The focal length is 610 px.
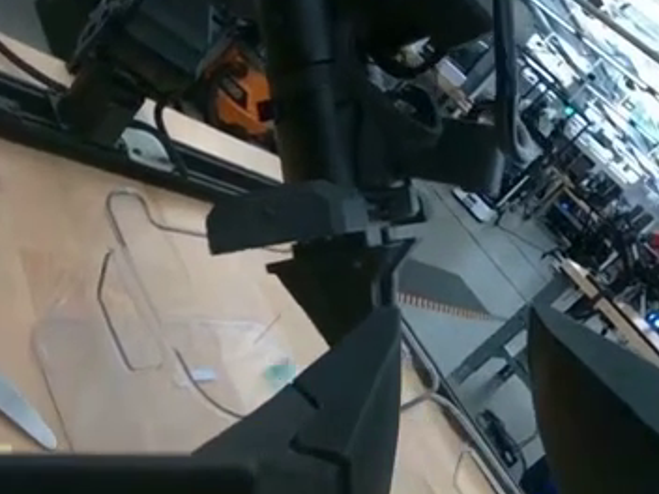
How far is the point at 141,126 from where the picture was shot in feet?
1.89

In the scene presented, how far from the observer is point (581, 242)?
4.67 meters

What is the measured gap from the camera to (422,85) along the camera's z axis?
0.941 ft

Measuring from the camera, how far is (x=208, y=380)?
0.47 m

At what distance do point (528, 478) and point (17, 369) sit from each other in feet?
8.75

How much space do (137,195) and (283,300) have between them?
17.1 centimetres

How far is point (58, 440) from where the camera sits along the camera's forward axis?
1.154 ft

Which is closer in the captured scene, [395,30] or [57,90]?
[395,30]

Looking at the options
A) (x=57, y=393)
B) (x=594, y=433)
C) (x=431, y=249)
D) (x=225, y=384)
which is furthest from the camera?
(x=431, y=249)

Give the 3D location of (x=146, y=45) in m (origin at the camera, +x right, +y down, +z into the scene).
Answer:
(-0.146, -0.164, 0.508)

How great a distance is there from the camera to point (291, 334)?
1.939 ft

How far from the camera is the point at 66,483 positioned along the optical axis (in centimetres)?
3.8

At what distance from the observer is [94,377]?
1.310 feet

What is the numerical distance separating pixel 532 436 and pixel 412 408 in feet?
8.63

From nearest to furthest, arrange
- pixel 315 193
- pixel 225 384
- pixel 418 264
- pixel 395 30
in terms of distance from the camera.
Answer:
pixel 315 193
pixel 395 30
pixel 225 384
pixel 418 264

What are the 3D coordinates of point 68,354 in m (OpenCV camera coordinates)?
(-0.159, 0.066, 0.398)

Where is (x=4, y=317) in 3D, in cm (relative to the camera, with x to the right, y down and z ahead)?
(-19.1, 4.1, 38.8)

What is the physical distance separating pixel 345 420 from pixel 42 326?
0.38 m

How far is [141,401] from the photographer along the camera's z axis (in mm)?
410

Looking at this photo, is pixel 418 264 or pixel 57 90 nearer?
pixel 57 90

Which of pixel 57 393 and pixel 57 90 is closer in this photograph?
pixel 57 393

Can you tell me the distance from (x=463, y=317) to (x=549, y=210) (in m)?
1.86

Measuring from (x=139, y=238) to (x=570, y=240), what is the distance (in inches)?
185.22
